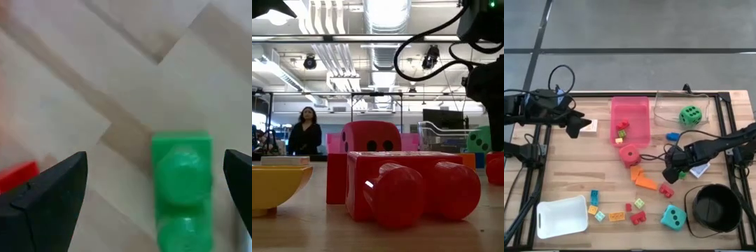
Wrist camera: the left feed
Estimate the sideways and vertical offset of the green brick at (x=181, y=183) from the gripper's line of sight. Use cm. 0.8 to the right and 0.5 down
